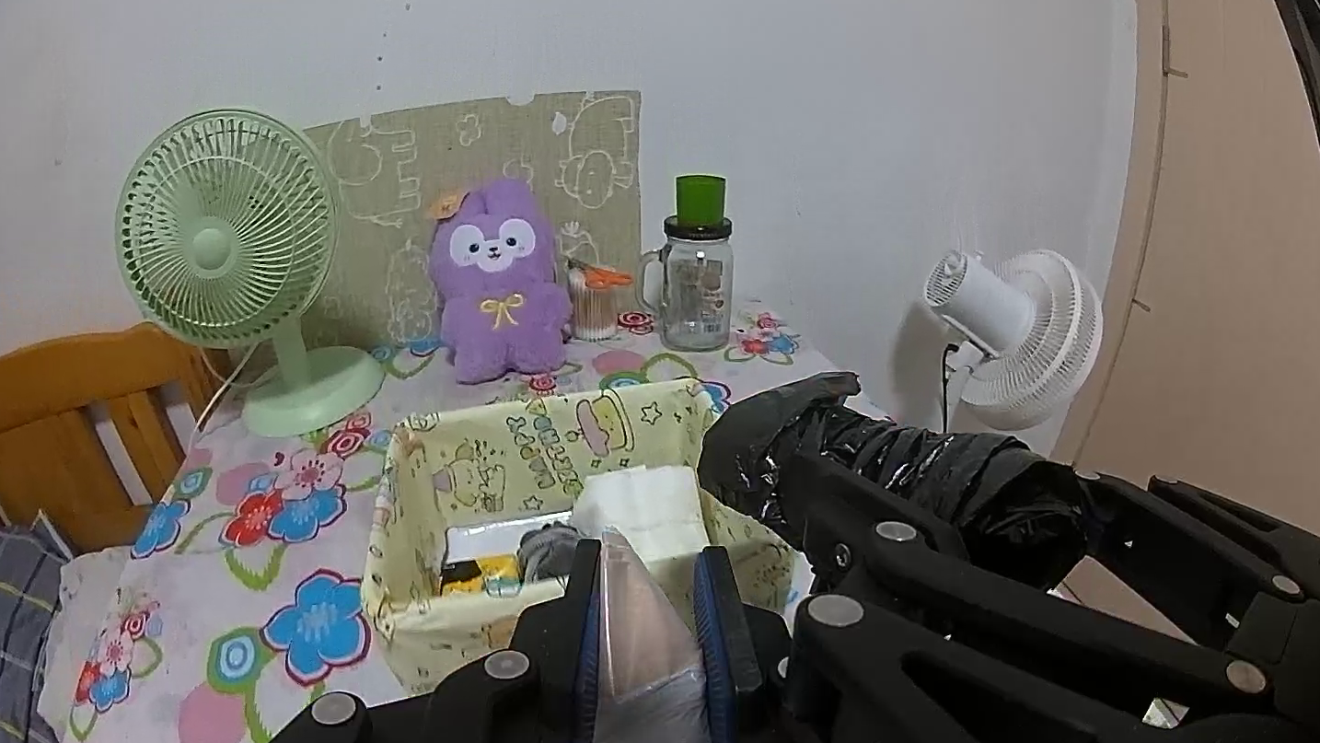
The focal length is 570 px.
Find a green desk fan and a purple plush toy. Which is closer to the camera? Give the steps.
Green desk fan: at (226, 248), depth: about 34.3 cm
Purple plush toy: at (503, 284), depth: about 54.4 cm
Compare the depths: 34.3 < 54.4
Answer: green desk fan
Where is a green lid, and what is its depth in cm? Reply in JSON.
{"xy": [700, 201], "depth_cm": 54.2}
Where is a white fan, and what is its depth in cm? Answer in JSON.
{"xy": [1023, 340], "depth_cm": 67.1}
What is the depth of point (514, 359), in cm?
56.4
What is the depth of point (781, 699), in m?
0.065
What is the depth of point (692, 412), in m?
0.357
